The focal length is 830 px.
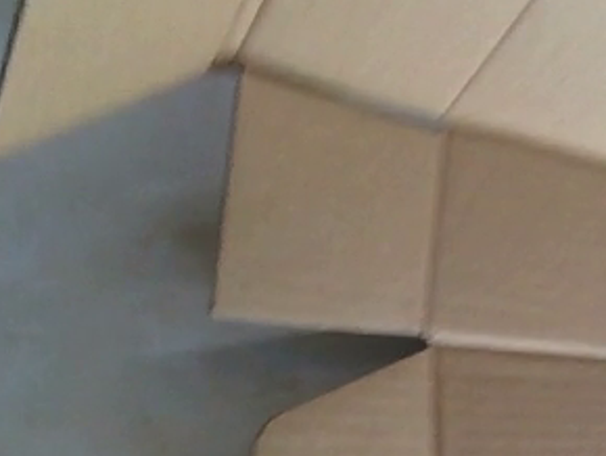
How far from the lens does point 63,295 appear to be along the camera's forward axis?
16.9cm

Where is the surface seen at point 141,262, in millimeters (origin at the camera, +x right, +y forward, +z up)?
(-33, 176, -7)

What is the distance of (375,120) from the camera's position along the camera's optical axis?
182mm

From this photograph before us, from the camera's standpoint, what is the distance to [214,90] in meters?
0.193

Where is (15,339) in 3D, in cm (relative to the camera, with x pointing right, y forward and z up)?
(-5.4, 16.3, -2.2)

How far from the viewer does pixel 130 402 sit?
16.7cm

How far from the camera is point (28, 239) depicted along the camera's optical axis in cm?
16.9

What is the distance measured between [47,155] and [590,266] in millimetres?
132

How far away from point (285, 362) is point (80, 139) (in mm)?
63

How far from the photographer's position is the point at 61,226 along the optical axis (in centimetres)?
17.2

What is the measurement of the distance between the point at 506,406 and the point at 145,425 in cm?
8.6

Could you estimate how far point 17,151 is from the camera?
17.3cm

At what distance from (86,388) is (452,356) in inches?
3.25

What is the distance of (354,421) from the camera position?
18.0 cm

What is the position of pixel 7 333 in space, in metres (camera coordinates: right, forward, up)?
(-0.055, 0.163, -0.020)

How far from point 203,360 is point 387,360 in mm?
43

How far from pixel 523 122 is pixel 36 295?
0.378 feet

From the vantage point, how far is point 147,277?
6.91 inches
